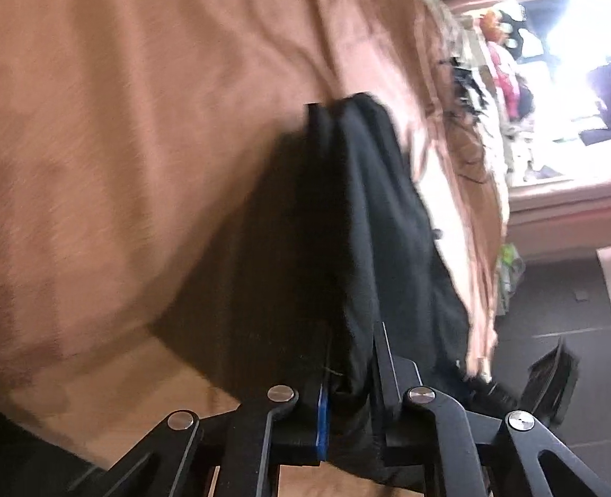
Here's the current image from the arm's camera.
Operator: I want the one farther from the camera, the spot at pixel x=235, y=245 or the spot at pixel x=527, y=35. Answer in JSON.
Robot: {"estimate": "spot at pixel x=527, y=35"}
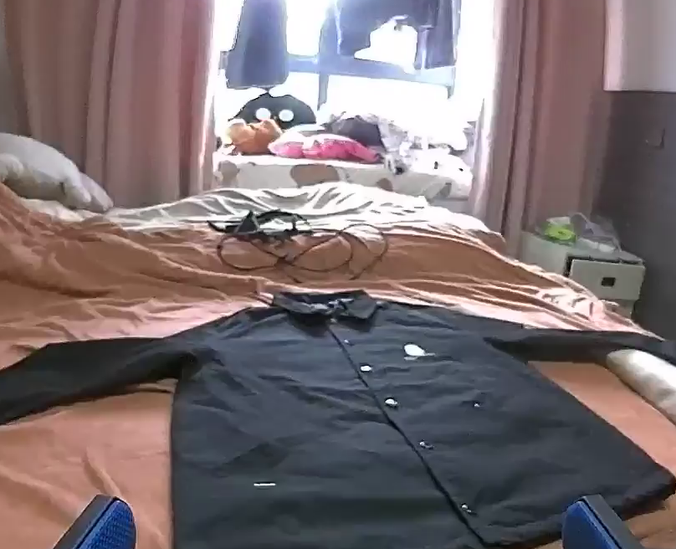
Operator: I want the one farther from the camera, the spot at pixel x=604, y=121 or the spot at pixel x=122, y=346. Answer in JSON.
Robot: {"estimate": "spot at pixel x=604, y=121"}
